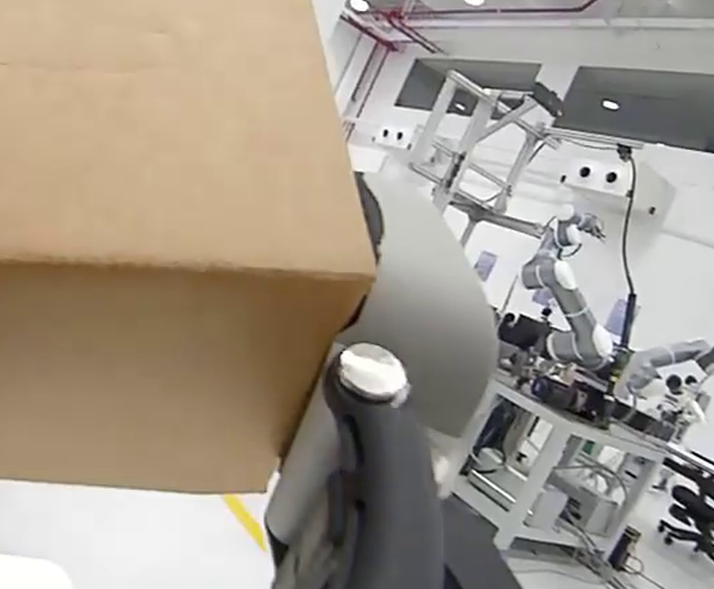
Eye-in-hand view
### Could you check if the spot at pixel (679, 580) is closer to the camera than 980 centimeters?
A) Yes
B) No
A

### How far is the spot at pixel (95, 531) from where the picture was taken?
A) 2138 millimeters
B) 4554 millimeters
A

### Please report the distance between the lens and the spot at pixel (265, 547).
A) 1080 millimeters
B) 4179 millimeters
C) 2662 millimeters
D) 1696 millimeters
C

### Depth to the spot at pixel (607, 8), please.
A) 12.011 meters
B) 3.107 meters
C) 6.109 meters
C

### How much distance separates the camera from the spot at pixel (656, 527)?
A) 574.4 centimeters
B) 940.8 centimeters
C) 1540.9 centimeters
A

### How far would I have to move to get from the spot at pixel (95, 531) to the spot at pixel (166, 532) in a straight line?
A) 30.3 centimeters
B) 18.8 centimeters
A

